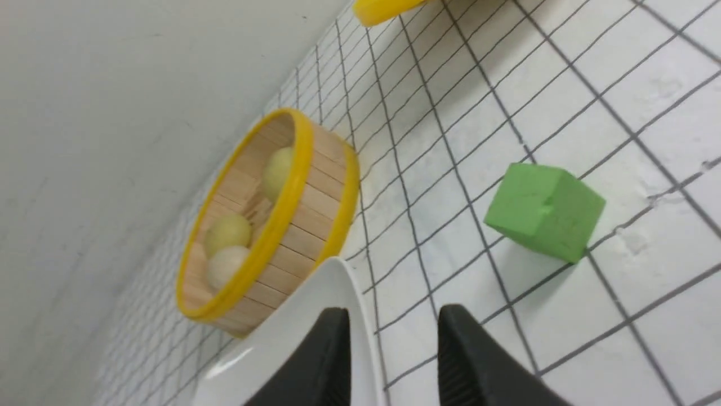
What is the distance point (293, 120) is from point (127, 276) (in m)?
0.78

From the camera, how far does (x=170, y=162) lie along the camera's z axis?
940 mm

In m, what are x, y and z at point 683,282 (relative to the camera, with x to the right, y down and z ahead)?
(0.125, 0.028, 0.205)

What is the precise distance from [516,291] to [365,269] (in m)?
0.15

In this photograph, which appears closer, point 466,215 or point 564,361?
point 564,361

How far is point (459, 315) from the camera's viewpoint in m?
0.10

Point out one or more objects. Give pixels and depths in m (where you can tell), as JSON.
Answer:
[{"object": "buns", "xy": [228, 232], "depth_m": 0.518}, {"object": "plate", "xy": [293, 344]}]

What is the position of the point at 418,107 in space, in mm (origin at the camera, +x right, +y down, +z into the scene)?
(40, -91, 441)

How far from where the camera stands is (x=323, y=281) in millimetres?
392

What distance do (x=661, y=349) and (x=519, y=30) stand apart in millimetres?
254

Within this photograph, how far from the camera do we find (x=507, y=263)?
282 mm

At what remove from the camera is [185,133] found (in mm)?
905

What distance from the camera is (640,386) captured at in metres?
0.20

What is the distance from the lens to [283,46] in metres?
0.81

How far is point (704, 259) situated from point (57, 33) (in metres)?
0.89

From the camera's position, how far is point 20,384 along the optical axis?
47.19 inches

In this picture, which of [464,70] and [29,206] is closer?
[464,70]

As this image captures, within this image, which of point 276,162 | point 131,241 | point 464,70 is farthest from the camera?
point 131,241
